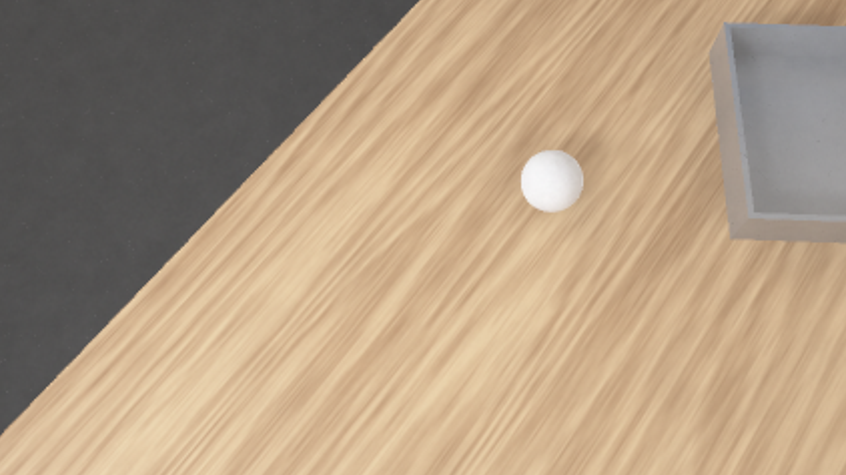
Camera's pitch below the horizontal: 67°
